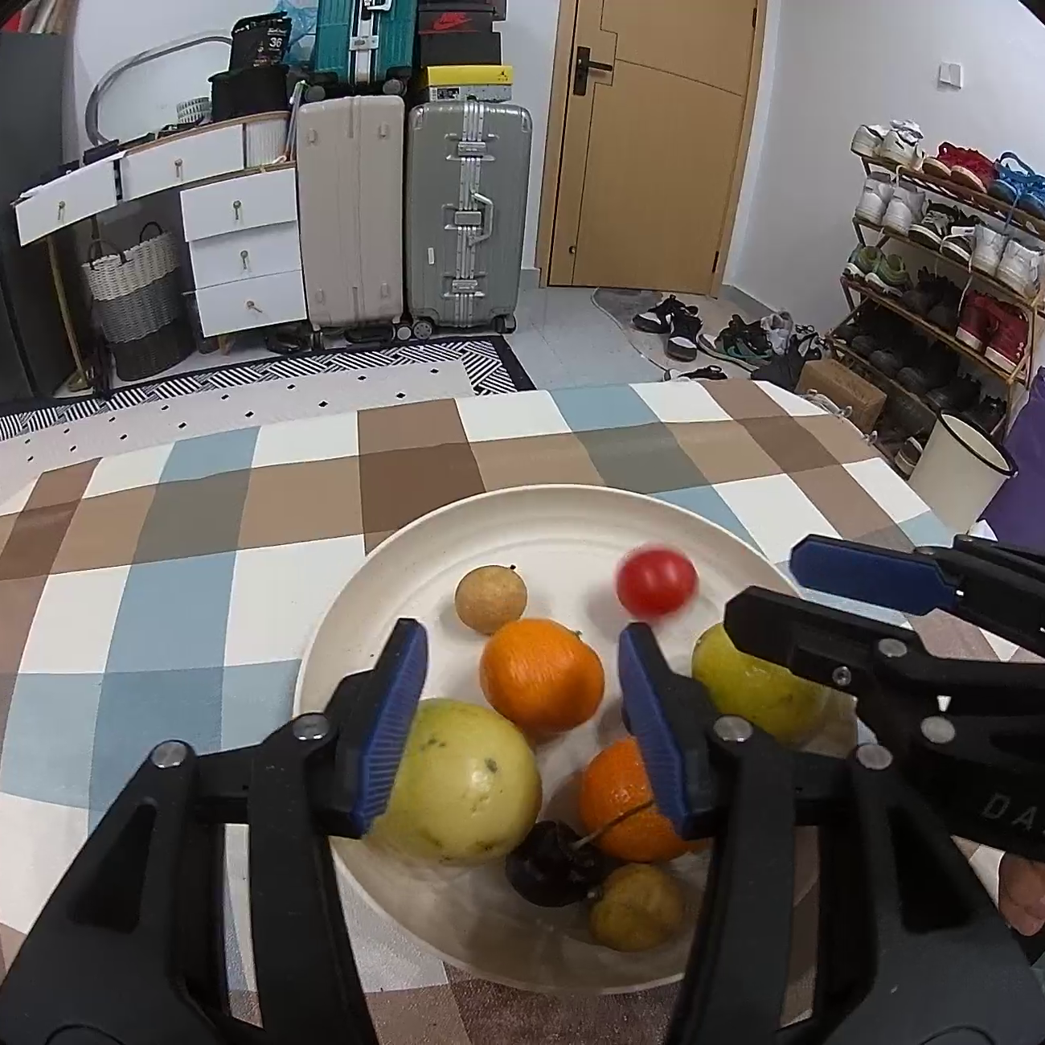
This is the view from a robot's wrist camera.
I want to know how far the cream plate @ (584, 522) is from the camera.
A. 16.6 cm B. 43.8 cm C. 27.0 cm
C. 27.0 cm
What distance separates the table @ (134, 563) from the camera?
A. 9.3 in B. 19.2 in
A. 9.3 in
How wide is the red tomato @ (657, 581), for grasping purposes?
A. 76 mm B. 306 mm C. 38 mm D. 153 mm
C. 38 mm
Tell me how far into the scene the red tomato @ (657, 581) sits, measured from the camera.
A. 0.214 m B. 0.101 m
A. 0.214 m
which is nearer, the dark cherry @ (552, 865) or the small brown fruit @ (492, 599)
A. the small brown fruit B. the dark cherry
B. the dark cherry
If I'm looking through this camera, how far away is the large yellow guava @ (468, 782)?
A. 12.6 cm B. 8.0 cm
A. 12.6 cm
